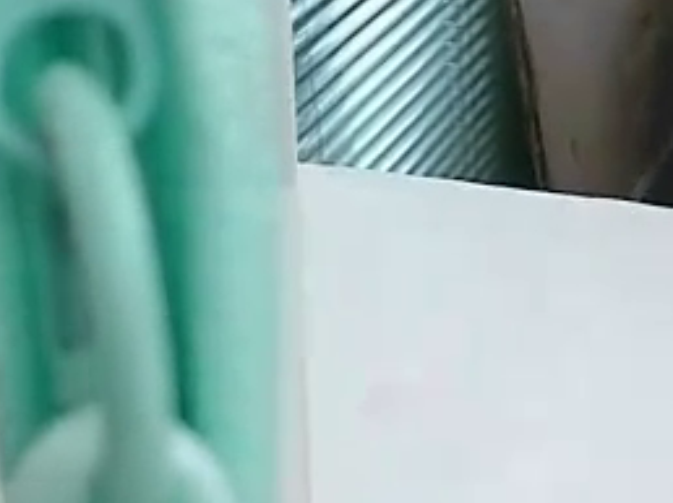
- If you stretched a string from the spot at pixel (436, 295) straight to the spot at pixel (517, 340), how long would it be?
a: 5cm
b: 3cm
c: 2cm
d: 1cm
- a: 5cm
- How far from the camera would you say the spot at pixel (656, 483) is?
a: 40cm
b: 7cm
c: 22cm
d: 12cm
- a: 40cm
- Tell me how far into the scene the spot at pixel (410, 76) sits, measured from the camera.
a: 219cm
b: 427cm
c: 112cm
- c: 112cm
- Where along the depth axis is the spot at pixel (436, 295), counting from the camera?
a: 86cm
b: 50cm
- b: 50cm
- From this vantage point, how far off is the spot at pixel (358, 183)?
a: 14cm
b: 60cm
c: 29cm
- b: 60cm
- How far away from the viewer does the spot at pixel (517, 340) sit?
a: 16cm
b: 47cm
c: 23cm
d: 33cm
- b: 47cm
- Compute the depth of the spot at pixel (609, 126) in camera coordinates.
a: 44cm
b: 136cm
c: 78cm
- b: 136cm
- Guess how far the spot at pixel (298, 488) is from the lens.
a: 23cm
b: 41cm
- b: 41cm
